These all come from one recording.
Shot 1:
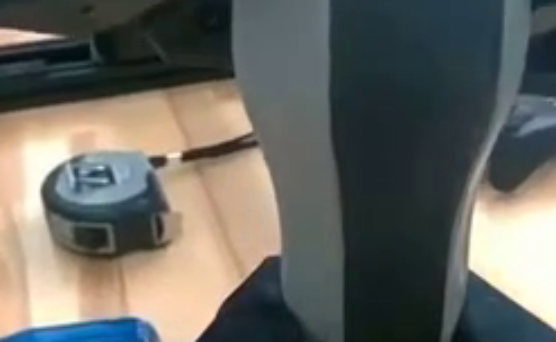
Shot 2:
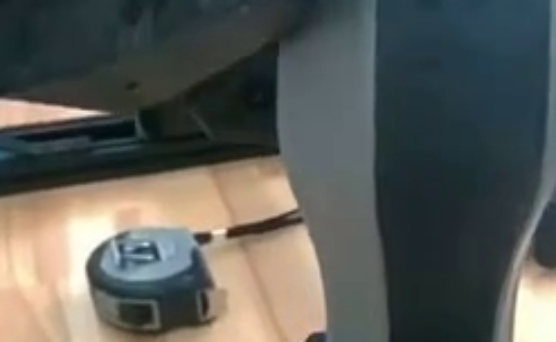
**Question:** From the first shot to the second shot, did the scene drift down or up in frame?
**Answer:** down

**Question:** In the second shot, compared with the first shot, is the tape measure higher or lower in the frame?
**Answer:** lower

